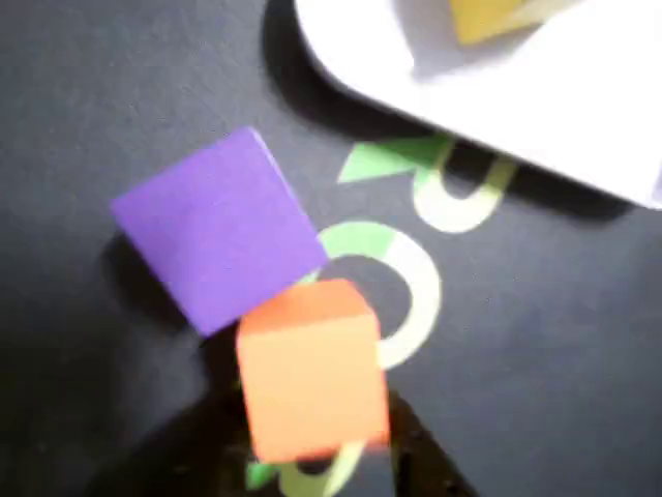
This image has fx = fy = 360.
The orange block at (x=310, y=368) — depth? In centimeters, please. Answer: 7.4 centimeters
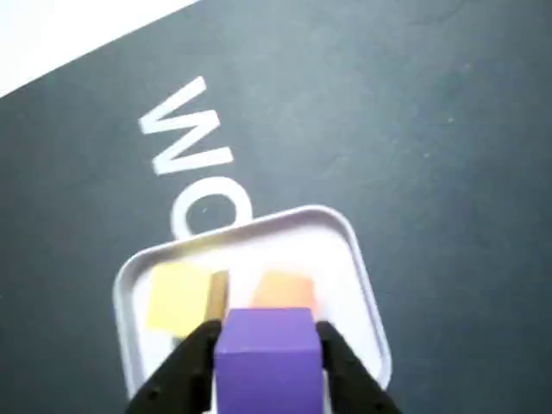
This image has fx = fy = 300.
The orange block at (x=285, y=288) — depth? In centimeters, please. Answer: 13.6 centimeters
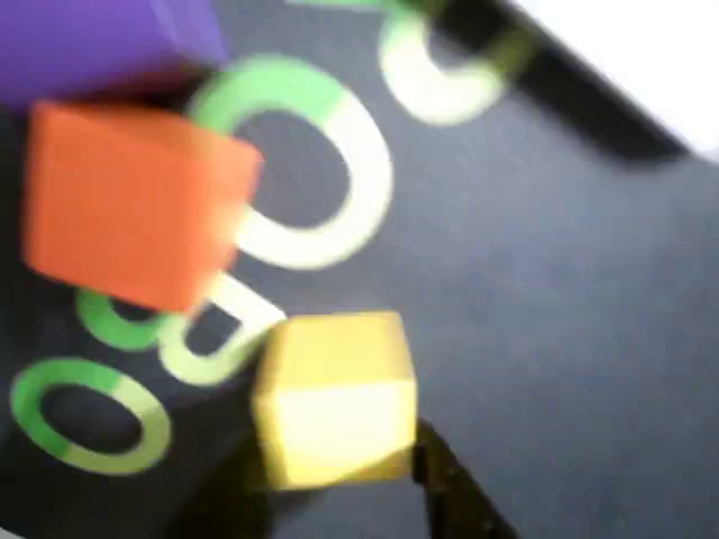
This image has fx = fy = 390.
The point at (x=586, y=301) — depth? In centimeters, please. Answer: 9.7 centimeters
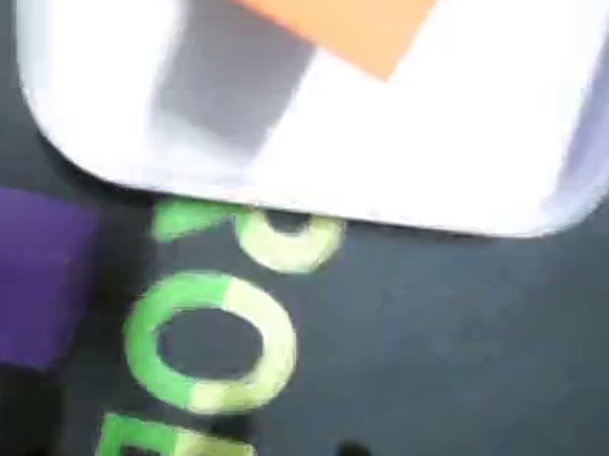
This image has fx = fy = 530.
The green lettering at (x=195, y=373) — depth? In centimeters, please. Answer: 14.0 centimeters
